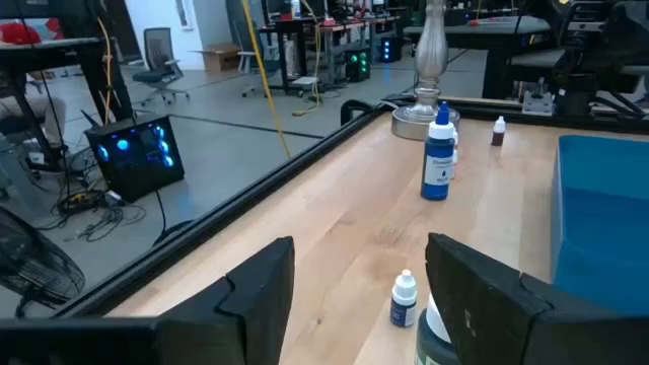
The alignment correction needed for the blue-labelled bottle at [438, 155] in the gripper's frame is 11.9 cm to the right and 4.3 cm down.
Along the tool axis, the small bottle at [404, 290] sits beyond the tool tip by 9.8 cm.
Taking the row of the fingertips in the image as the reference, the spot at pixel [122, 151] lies above it.
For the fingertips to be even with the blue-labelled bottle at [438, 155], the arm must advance 27.8 cm.
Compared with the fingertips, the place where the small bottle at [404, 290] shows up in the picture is lower.
